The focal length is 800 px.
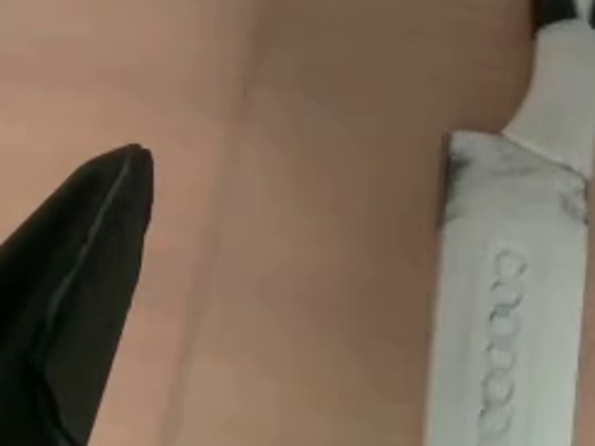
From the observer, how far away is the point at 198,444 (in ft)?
0.805

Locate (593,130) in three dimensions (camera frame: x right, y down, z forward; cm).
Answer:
(9.0, -2.8, 23.4)

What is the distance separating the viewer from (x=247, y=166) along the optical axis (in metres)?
0.255

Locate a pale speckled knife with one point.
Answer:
[513, 308]

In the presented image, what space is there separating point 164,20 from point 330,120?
0.209 ft

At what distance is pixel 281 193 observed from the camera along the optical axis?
252 mm

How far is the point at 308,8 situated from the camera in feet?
0.850

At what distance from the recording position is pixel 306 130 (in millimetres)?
254

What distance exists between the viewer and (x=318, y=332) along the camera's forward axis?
0.804 ft

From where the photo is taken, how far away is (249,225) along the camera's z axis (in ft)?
0.828

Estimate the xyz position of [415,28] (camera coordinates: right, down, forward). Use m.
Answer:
(0.039, -0.063, 0.254)

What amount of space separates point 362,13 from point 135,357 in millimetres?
129

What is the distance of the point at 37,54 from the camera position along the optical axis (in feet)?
0.876

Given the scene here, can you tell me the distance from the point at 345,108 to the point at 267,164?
30 millimetres

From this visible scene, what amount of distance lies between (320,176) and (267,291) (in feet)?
0.128
